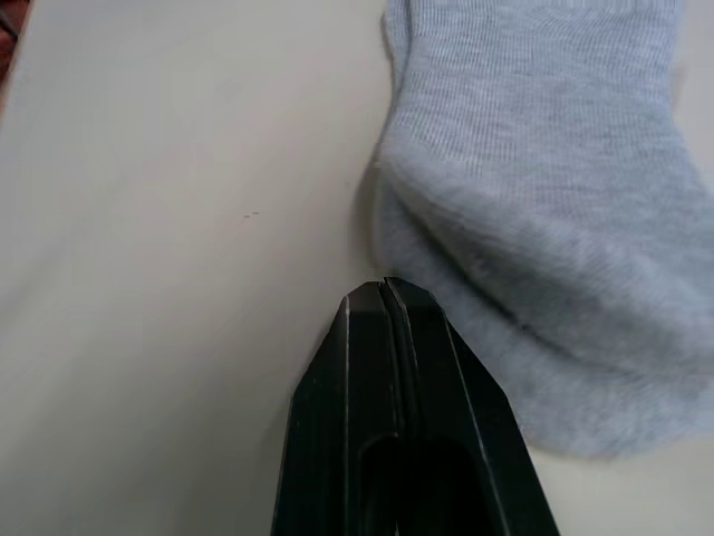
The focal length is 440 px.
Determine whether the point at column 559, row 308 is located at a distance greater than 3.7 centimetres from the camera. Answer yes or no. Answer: yes
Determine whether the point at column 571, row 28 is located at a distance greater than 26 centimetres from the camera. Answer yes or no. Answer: no
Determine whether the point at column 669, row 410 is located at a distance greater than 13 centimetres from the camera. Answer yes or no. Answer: no
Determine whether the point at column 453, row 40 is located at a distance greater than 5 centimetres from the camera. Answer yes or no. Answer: yes
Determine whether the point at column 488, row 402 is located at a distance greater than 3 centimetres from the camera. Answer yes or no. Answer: yes
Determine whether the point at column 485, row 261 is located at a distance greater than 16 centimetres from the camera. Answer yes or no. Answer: no
